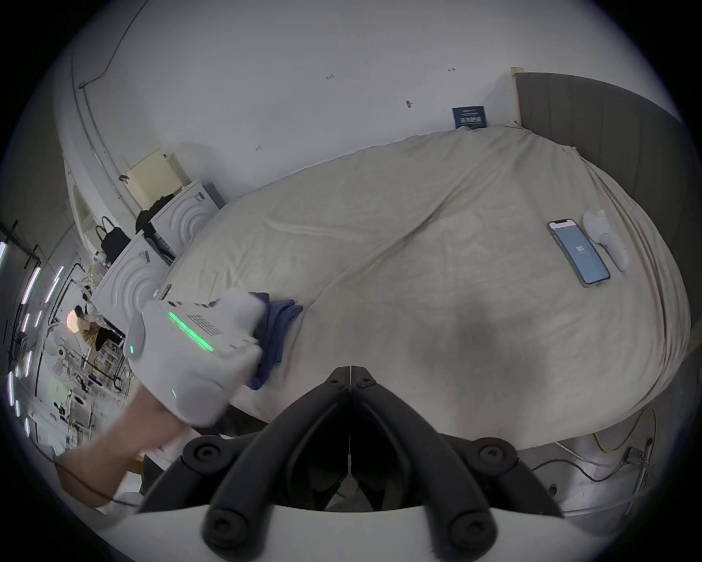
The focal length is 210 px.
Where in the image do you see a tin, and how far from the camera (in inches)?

I'd need a view that shows the tin, and this one doesn't.

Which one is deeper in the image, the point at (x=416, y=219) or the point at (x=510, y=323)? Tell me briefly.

The point at (x=416, y=219) sits farther back.

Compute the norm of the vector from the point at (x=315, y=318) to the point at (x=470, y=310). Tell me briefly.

roughly 9.3 inches

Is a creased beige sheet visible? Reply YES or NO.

YES

